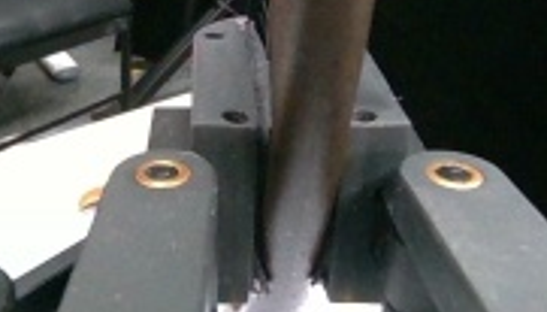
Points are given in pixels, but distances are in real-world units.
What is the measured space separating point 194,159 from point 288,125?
0.013 metres

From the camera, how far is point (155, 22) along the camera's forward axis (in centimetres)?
155.9

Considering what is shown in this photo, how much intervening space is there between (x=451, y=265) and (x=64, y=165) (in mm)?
451

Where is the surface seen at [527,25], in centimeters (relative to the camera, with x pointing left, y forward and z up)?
(-42.0, 109.9, 21.8)

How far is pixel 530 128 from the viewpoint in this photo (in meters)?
1.164

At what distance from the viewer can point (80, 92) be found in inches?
61.90

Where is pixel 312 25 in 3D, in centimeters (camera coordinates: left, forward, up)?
(-0.4, 6.7, 1.4)

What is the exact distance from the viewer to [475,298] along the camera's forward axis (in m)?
0.061

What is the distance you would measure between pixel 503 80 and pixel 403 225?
1165mm

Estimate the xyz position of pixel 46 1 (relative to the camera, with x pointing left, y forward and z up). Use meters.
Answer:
(0.368, 1.019, 0.249)

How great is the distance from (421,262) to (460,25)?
1190 mm

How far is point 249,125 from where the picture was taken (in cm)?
8.3

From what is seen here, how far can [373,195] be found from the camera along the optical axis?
8.6 cm

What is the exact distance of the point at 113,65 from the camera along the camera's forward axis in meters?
1.701

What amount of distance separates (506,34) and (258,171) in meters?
1.140

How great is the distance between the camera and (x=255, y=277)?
93 millimetres

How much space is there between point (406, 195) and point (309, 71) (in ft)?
0.061

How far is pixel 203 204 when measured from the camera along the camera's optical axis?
72 millimetres
